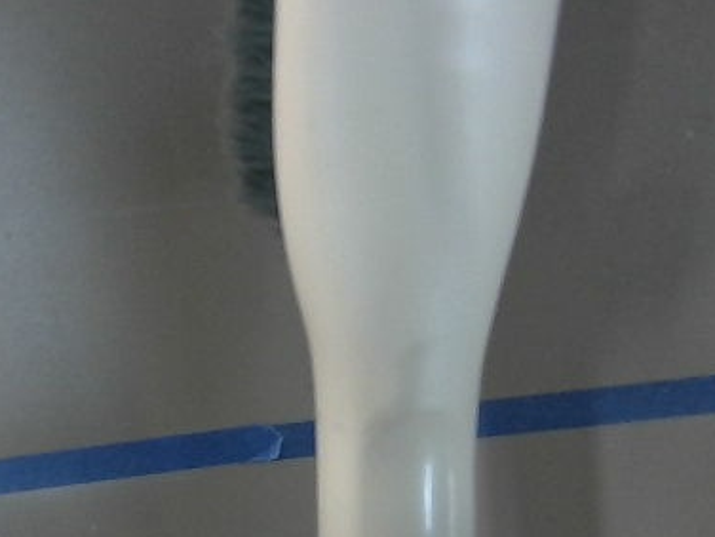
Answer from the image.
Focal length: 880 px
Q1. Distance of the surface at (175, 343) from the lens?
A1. 21.4 cm.

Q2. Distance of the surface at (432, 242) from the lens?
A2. 12.7 cm.

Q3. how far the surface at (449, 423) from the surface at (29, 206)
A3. 12.3 cm.

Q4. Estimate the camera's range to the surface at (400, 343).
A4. 12.9 cm.

